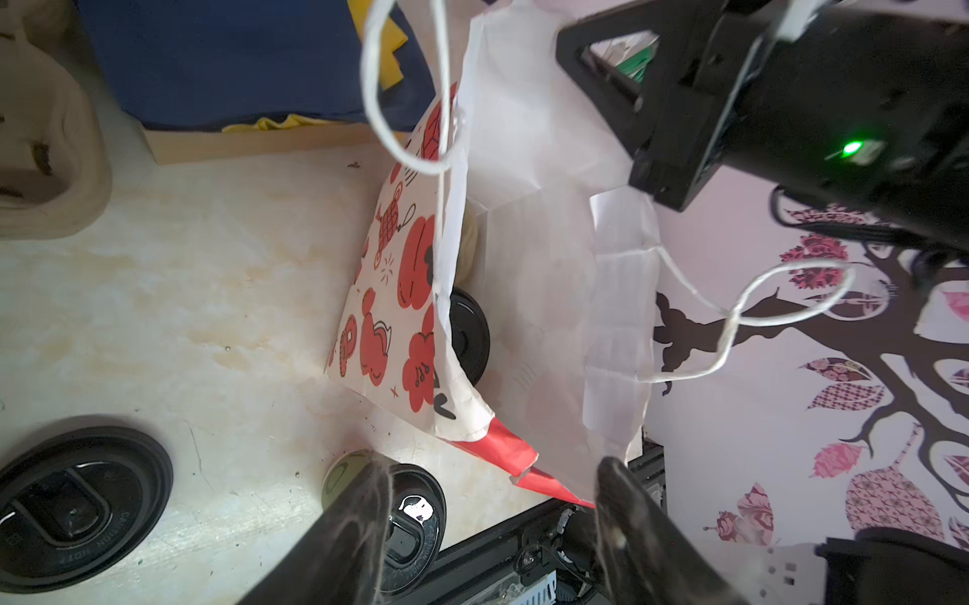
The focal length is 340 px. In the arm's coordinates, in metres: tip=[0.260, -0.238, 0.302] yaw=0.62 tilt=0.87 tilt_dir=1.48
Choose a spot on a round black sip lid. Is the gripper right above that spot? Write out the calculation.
Round black sip lid: at (109, 461)
Where the gripper would land: (300, 386)
Error right in the image ≈ -0.115 m
Error up in the image ≈ -0.035 m
Image right, in the arm's axes = (cos(yaw), sin(yaw)) = (cos(0.62), sin(0.62)) = (0.814, 0.581)
Image up, in the arm's axes = (-sin(yaw), cos(yaw)) = (-0.581, 0.814)
Move = error right × image right + error up × image up = -0.115 × (0.814, 0.581) + (-0.035) × (-0.581, 0.814) = (-0.073, -0.095) m
New position = tip + move = (0.260, -0.238) + (-0.073, -0.095) = (0.187, -0.333) m
Length of the move = √((-0.073)² + (-0.095)²) = 0.120 m
Lined up (within 0.02 m)? 0.120 ≥ 0.02, so no
